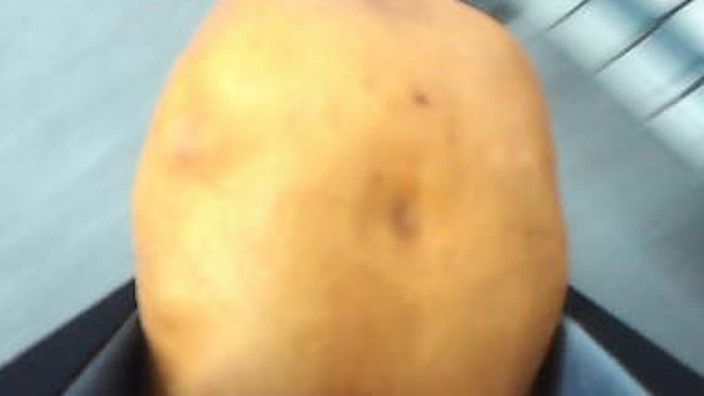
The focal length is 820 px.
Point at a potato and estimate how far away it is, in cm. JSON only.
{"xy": [349, 234], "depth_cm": 8.9}
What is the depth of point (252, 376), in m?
0.089
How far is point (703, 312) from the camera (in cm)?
29.2
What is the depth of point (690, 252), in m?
0.302
